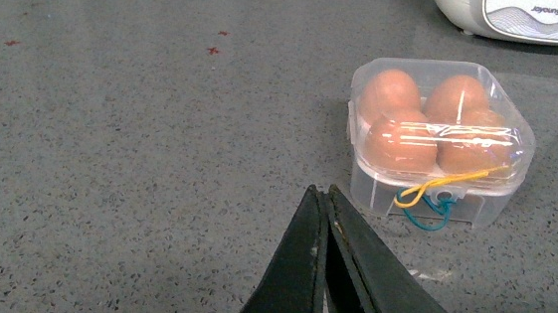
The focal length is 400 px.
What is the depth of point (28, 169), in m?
0.259
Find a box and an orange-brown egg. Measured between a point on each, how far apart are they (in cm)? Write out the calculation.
Box: at (446, 122), depth ≈ 22.1 cm
Orange-brown egg: at (474, 145), depth ≈ 21.2 cm
Offset in the image plane ≈ 1.7 cm
Depth offset = 22.1 - 21.2 = 0.9 cm
Total distance = √(offset in the image plane² + depth offset²) = √(1.7² + 0.9²) = 1.9 cm
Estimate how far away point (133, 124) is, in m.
0.304
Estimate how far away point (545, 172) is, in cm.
28.5
